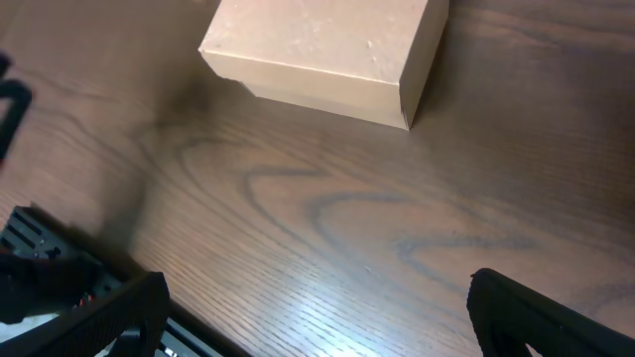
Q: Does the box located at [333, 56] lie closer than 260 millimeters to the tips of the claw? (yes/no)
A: Yes.
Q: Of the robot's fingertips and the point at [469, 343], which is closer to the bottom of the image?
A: The point at [469, 343].
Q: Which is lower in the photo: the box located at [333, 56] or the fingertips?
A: The fingertips.
